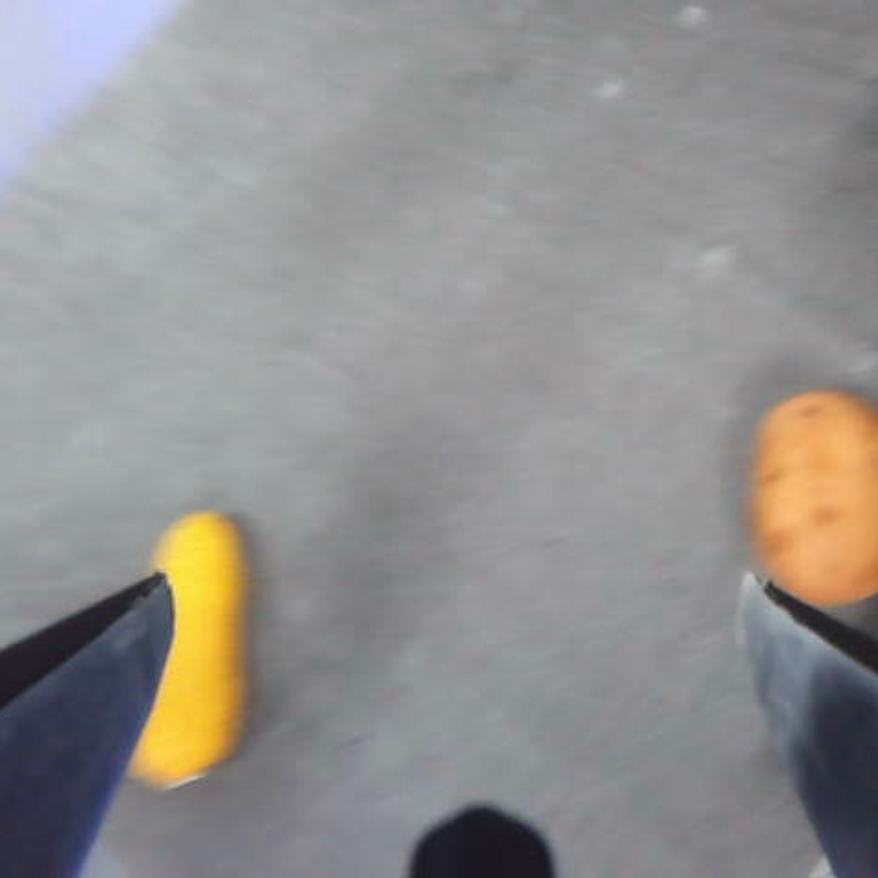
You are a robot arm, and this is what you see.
Cropping away the lower part of the picture bit by bit, which of the potato or the corn cob is the last to remain?
The potato

Going left to right through the image, is the potato the first of the potato and the corn cob you would count?
No

If you trim the photo inward from its left edge, which gets cut off first, the potato or the corn cob?
The corn cob

Plotting raw top-origin pixel (x, y) centers on a standard y-up chart, which point sits nearer the chart's bottom, the corn cob or the potato?
The potato

